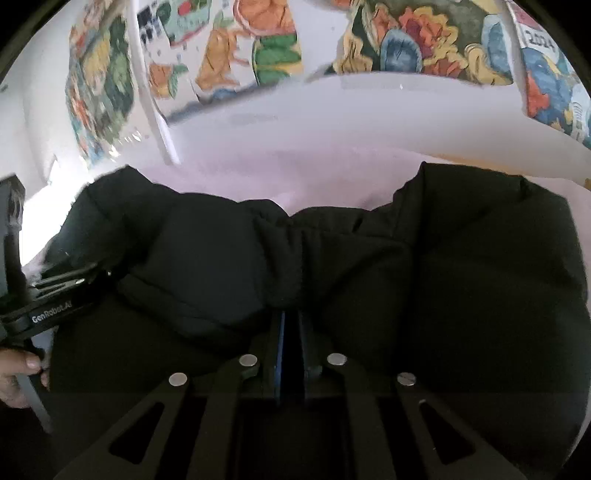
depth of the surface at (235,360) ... 2.9 inches
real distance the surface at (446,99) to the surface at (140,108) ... 18.9 inches
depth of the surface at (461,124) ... 6.7 inches
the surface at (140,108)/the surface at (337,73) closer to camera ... the surface at (337,73)
